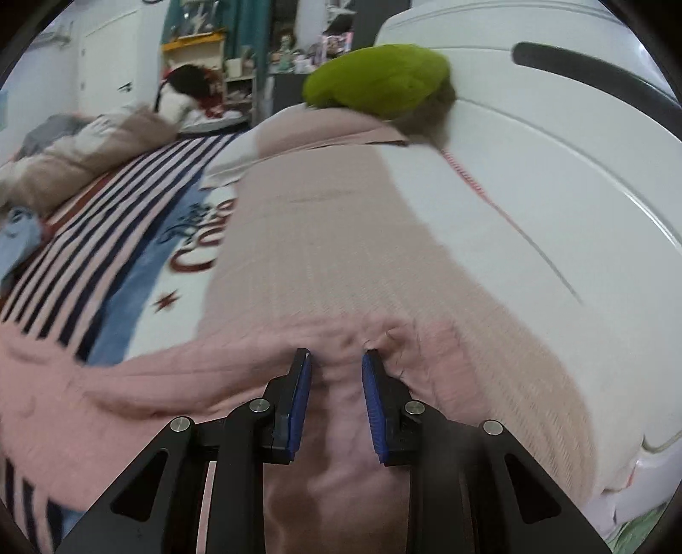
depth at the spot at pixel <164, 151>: 0.77 m
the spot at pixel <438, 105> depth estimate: 0.42 m
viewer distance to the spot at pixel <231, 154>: 0.52 m
